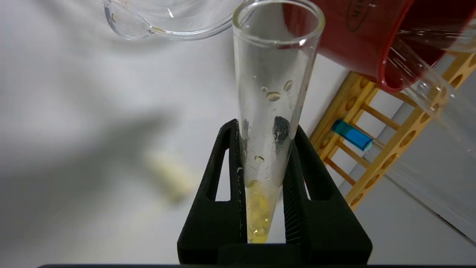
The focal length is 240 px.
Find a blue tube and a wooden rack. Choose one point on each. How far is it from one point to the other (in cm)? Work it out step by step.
Blue tube: at (343, 128), depth ~ 29.5 cm
Wooden rack: at (357, 91), depth ~ 28.2 cm
Offset in the image plane ~ 4.5 cm
Depth offset = 29.5 - 28.2 = 1.3 cm
Straight-line distance = sqrt(offset in the image plane**2 + depth offset**2) = sqrt(4.5**2 + 1.3**2) = 4.7 cm
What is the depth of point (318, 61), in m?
0.234
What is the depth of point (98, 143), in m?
0.164
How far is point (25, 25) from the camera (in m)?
0.109
